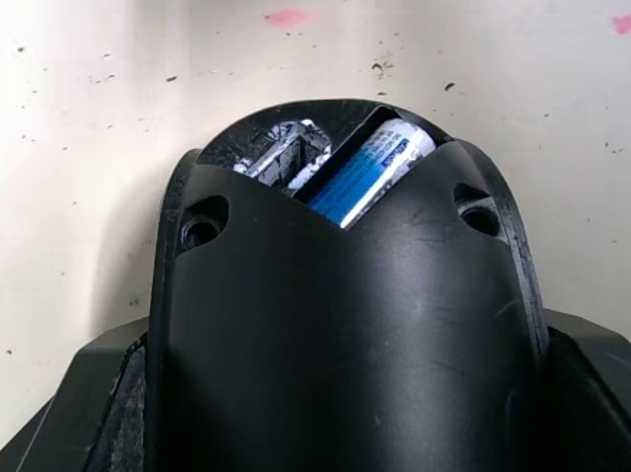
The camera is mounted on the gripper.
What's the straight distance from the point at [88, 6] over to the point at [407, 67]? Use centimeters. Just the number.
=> 7.9
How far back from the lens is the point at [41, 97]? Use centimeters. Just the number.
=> 12.7
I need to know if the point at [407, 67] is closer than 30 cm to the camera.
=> Yes.
